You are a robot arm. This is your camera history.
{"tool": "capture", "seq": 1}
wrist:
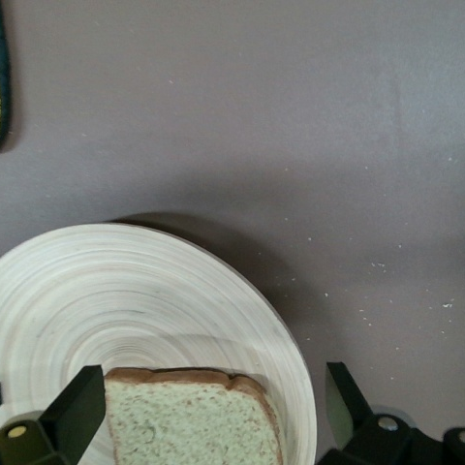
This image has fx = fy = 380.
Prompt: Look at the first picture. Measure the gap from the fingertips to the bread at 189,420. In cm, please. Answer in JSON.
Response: {"answer_cm": 16}

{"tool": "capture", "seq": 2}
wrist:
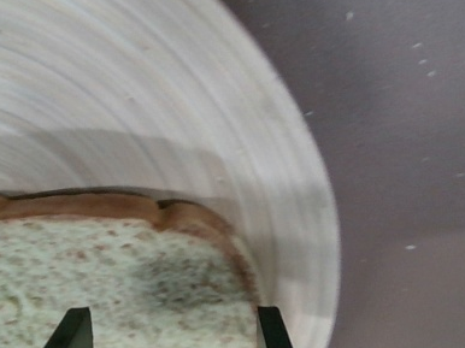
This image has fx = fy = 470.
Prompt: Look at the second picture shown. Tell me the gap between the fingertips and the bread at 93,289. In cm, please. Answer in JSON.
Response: {"answer_cm": 4}

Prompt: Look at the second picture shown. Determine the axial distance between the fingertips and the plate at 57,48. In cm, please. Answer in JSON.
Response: {"answer_cm": 1}

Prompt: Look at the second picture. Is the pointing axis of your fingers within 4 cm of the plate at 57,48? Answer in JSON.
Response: {"answer": false}

